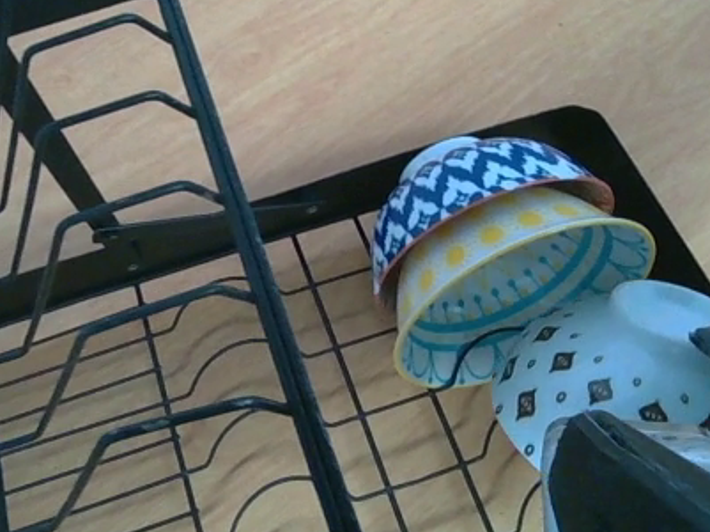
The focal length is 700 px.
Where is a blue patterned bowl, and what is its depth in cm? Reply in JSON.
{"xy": [461, 172], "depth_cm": 29.1}
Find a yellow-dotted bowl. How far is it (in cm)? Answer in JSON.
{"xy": [480, 261], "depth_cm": 26.8}
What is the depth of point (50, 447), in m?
0.358
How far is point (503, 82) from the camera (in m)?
0.443
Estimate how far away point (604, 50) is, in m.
0.448
